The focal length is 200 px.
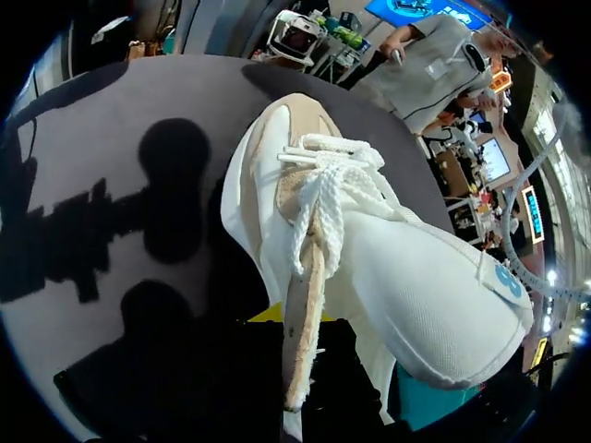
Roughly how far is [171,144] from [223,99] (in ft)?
0.394

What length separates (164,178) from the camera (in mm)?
170

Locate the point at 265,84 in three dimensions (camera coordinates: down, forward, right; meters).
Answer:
(-0.271, 0.299, -0.053)

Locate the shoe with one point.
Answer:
(369,250)

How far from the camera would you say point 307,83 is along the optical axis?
372 millimetres

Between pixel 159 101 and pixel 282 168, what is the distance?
0.253 metres

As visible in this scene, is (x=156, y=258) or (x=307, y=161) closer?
(x=307, y=161)

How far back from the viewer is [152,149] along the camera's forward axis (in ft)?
0.557

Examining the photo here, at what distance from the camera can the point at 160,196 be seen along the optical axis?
0.163 metres

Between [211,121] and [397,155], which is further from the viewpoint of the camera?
[397,155]

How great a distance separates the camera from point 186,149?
191mm

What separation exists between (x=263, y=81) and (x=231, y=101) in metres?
0.108

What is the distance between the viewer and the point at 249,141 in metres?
0.123

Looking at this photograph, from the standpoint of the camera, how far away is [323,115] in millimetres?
133

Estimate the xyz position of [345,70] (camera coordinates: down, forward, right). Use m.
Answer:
(-1.800, 1.666, 0.606)

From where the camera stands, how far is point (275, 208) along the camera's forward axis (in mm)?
98

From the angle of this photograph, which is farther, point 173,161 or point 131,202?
point 173,161

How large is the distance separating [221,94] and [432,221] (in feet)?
1.945
